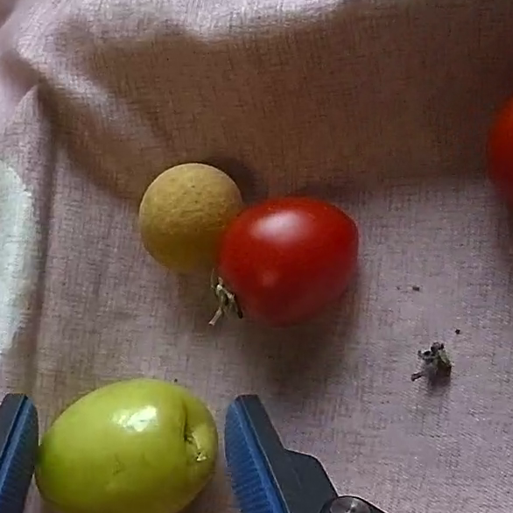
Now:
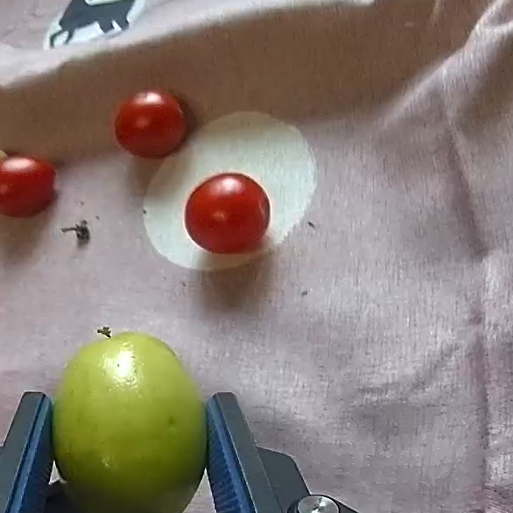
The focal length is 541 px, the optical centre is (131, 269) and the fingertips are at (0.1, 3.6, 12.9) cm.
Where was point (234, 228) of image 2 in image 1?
out of view
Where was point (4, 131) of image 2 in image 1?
[207, 121]
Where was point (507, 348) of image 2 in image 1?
out of view
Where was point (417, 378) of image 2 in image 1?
out of view
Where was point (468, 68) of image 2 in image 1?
out of view
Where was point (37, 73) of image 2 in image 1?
[279, 11]
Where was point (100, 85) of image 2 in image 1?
[427, 44]
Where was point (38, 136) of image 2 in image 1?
[285, 133]
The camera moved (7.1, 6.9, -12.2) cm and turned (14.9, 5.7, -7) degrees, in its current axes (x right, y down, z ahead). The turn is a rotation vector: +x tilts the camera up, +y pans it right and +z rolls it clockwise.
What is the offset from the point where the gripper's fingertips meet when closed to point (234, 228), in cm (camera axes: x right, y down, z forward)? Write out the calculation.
Same point in image 1: out of view, so can't triangulate
Depth ≈ 17.1 cm
Right of the camera = (x − centre x) × depth ÷ focal length = (234 − 131) × 17.1 ÷ 541 = 3.3 cm
Down from the camera = (y − centre y) × depth ÷ focal length = (228 − 269) × 17.1 ÷ 541 = -1.3 cm
From the fingertips = (right, down, depth) − fingertips = (3.3, -1.3, 17.1) − (0.1, 3.6, 12.9) = (3.2, -4.9, 4.2) cm
If I closed now, would that point be between the fingertips? no
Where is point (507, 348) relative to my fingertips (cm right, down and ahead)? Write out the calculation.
Same point in image 1: out of view, so can't triangulate
Depth ≈ 10.9 cm
Right of the camera ≈ 9.3 cm
Down from the camera ≈ 2.0 cm
From the fingertips = (right, down, depth) − fingertips = (9.3, 2.0, 10.9) − (0.1, 3.6, 12.9) = (9.2, -1.6, -2.0) cm
If I closed now, would that point be between the fingertips? no
